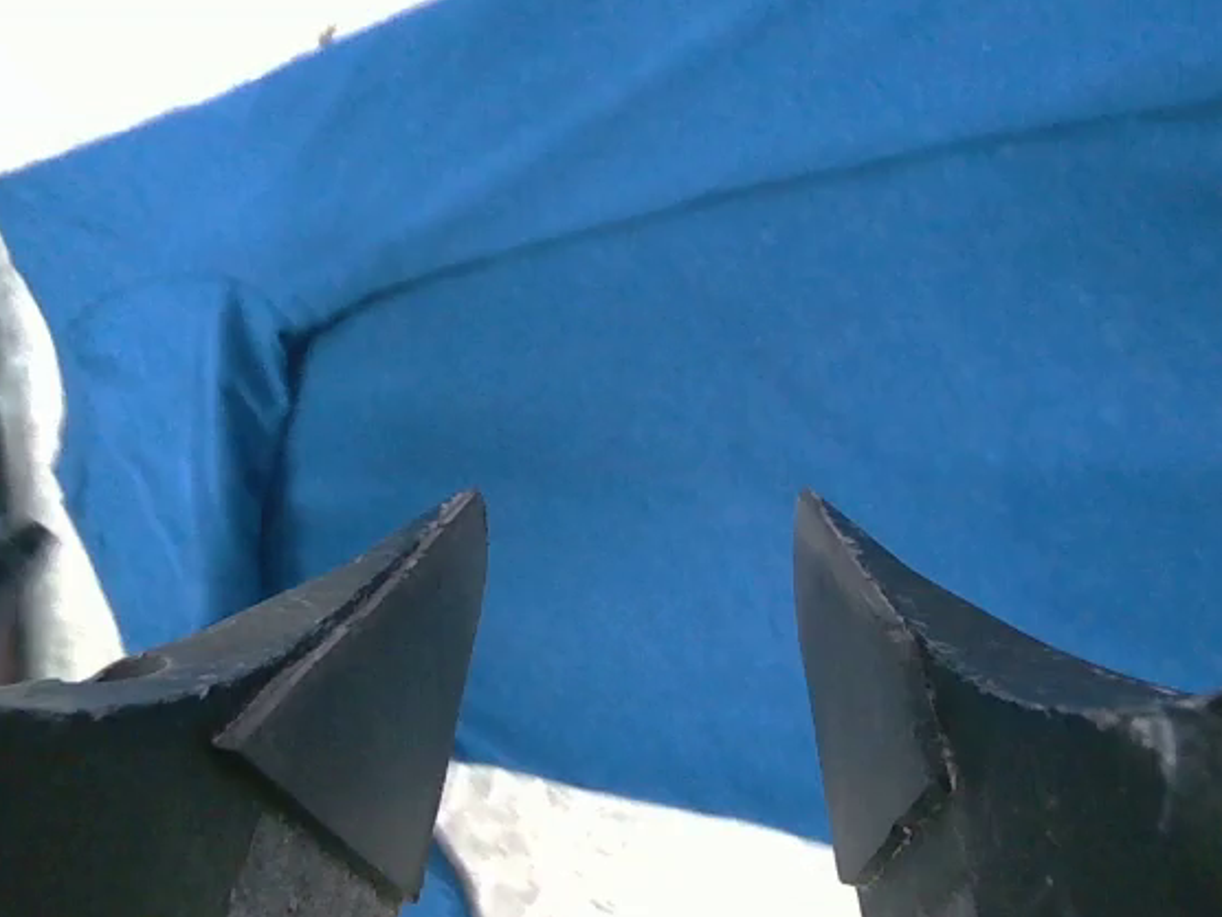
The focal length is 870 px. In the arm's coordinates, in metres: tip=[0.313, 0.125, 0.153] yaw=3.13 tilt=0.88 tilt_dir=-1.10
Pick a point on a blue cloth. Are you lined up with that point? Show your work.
Blue cloth: at (928, 205)
Spot straight below the gripper: (877, 420)
Error right in the picture ≈ 0.013 m
Error up in the picture ≈ 0.065 m
Picture right, in the arm's axes = (cos(yaw), sin(yaw)) = (cos(3.13), sin(3.13)) = (-1.000, 0.012)
Picture up, in the arm's axes = (-sin(yaw), cos(yaw)) = (-0.012, -1.000)
Move = error right × picture right + error up × picture up = 0.013 × (-1.000, 0.012) + 0.065 × (-0.012, -1.000) = (-0.014, -0.065) m
New position = tip + move = (0.313, 0.125) + (-0.014, -0.065) = (0.299, 0.060) m
Length of the move = √((-0.014)² + (-0.065)²) = 0.066 m
Lined up (within 0.02 m)? 0.066 ≥ 0.02, so no
